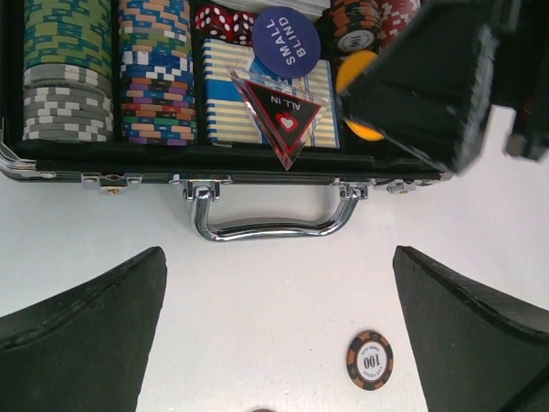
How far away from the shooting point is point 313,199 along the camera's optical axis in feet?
0.94

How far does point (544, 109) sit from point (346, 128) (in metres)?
0.16

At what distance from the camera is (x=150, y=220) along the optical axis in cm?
23.4

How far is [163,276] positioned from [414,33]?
0.448ft

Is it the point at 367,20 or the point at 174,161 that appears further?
the point at 367,20

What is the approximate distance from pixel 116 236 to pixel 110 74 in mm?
87

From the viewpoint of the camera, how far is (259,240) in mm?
261

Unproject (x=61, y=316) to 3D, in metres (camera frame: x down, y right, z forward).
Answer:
(0.024, -0.046, 0.085)

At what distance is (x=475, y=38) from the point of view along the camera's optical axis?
0.13 meters

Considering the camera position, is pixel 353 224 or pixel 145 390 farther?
pixel 353 224

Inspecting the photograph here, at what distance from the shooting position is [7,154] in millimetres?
179

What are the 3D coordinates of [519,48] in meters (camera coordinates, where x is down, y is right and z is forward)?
(-0.060, 0.094, 0.147)

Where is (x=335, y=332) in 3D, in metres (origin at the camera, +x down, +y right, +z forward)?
(0.089, 0.043, 0.272)

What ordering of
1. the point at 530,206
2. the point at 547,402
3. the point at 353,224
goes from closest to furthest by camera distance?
the point at 547,402 → the point at 353,224 → the point at 530,206

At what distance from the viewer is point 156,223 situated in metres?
0.23

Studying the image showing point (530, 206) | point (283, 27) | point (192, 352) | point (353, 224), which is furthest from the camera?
point (530, 206)

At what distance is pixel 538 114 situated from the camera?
13.0cm

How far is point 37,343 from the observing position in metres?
0.07

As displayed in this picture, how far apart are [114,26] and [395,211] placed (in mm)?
234

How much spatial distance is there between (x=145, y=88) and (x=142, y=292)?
0.393ft

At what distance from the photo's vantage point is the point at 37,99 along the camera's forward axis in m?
0.18

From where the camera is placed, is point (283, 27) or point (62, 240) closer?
point (62, 240)

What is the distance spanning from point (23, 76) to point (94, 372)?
0.16 meters
